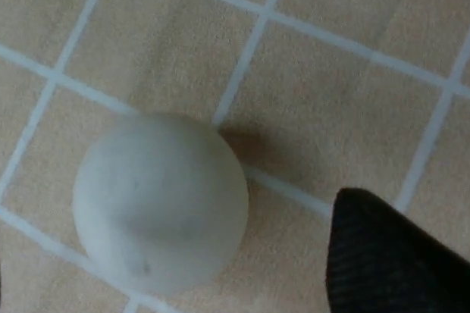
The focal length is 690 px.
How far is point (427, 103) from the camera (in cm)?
16.9
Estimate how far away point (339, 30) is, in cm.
17.8
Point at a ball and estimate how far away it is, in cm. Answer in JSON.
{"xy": [161, 185], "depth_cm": 14.2}
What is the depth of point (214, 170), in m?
0.146
